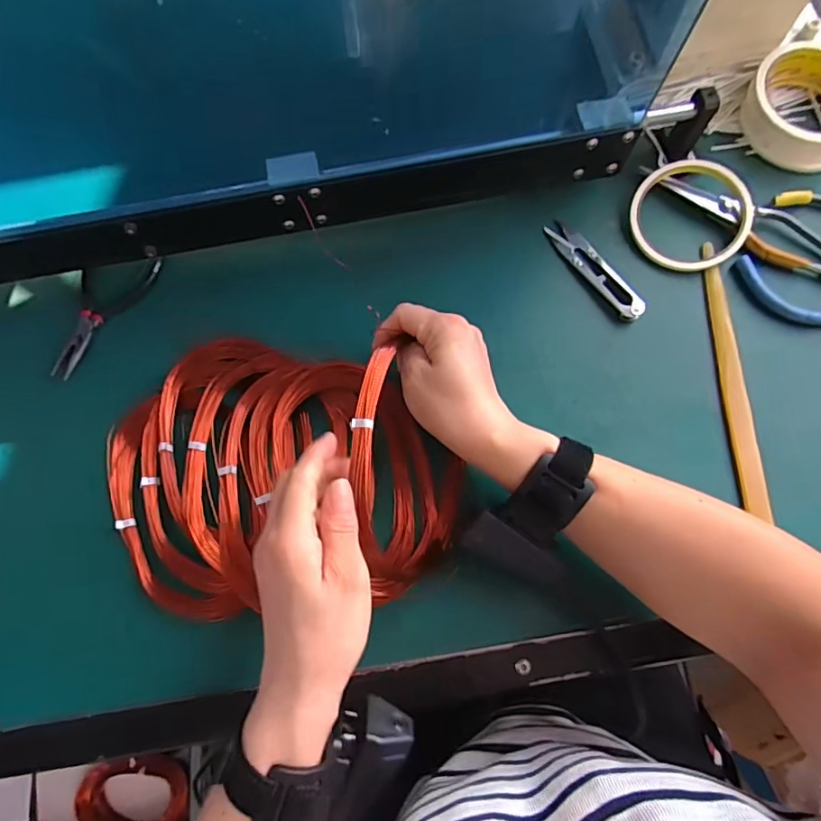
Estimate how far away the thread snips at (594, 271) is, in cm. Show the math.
Edges: (546, 225), (637, 320)
Actual size ≈ 10.3 cm
Apparent size = √((637 - 546)² + (320 - 225)²) = 132 px
Focal length ≈ 520 px
Depth = focal length · actual size / apparent size = 520 · 10.3 / 132 = 40.6 cm
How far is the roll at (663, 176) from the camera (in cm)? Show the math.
Edges: (627, 216), (755, 215)
Actual size ≈ 10.0 cm
Apparent size = √((755 - 627)² + (216 - 215)²) = 128 px
Depth = focal length · actual size / apparent size = 520 · 10.0 / 128 = 40.6 cm
